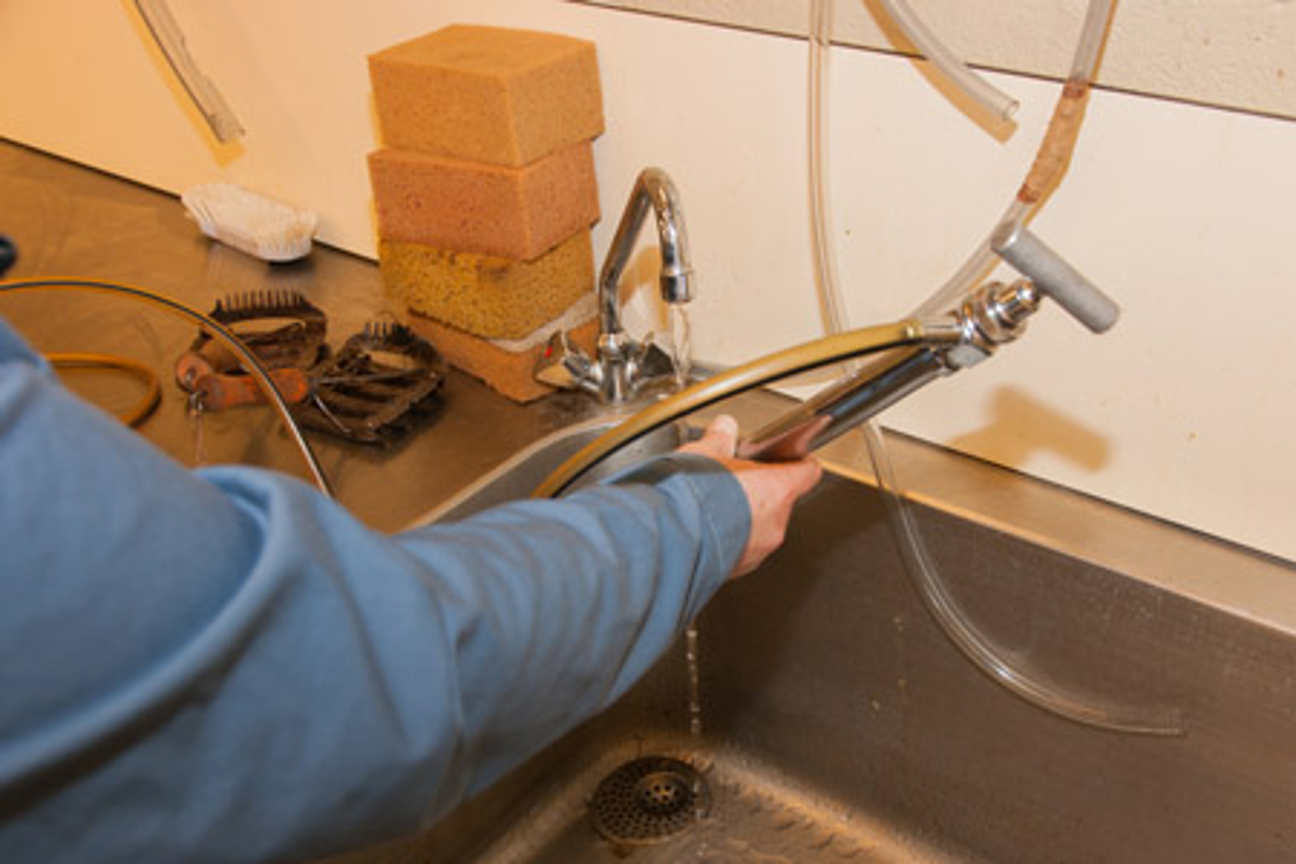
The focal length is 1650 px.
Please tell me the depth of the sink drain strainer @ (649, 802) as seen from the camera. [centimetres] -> 133.5 cm
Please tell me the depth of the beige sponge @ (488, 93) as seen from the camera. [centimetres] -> 120.6 cm
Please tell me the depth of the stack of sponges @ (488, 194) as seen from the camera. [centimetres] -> 124.9 cm
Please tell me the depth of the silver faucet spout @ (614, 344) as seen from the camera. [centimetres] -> 129.3 cm
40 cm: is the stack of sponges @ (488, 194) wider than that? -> no
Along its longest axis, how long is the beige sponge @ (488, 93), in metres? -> 0.169 m
